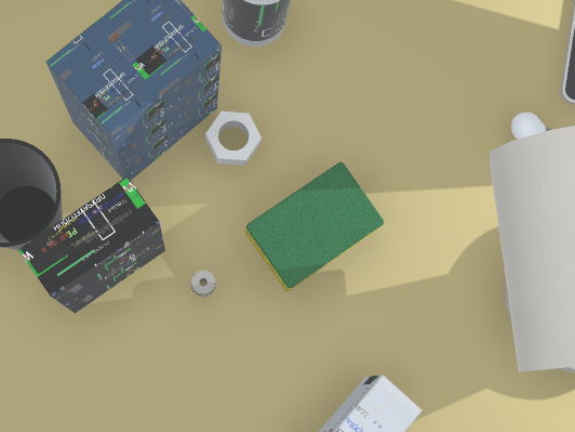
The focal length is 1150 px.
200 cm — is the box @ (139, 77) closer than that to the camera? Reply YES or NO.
YES

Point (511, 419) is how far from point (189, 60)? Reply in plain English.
The direct distance between point (189, 60) and point (511, 419) works out to 39.2 cm.

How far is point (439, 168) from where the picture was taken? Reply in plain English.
In camera coordinates, point (439, 168) has a depth of 94.2 cm.

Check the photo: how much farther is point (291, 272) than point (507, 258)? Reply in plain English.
The depth of point (291, 272) exceeds that of point (507, 258) by 33.5 cm.

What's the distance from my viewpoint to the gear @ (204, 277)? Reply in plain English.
The gear @ (204, 277) lies at roughly 89.4 cm from the camera.

